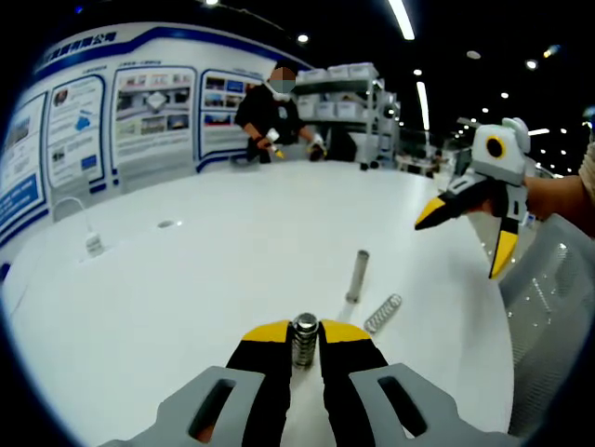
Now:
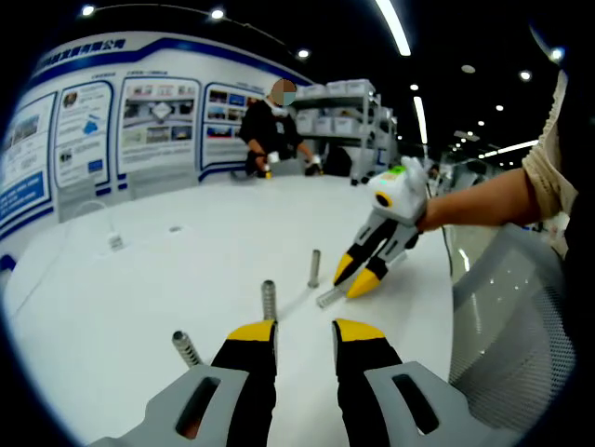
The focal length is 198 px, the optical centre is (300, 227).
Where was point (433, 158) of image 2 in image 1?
[435, 145]
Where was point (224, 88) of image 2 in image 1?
[221, 75]
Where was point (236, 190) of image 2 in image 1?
[236, 178]
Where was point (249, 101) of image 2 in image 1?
[248, 86]
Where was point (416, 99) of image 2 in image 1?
[419, 84]
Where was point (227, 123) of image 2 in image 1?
[225, 110]
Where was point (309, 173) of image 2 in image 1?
[314, 158]
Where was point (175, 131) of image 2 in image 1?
[171, 121]
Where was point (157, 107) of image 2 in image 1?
[151, 97]
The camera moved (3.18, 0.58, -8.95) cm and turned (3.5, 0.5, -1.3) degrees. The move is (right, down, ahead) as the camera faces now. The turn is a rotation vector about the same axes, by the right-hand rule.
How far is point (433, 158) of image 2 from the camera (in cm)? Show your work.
Match in image 1: (435, 145)
Lens distortion: too large to triangulate
Estimated depth ~ 456.4 cm
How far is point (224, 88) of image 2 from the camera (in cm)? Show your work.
Match in image 1: (221, 75)
Lens distortion: too large to triangulate
Estimated depth ~ 185.5 cm
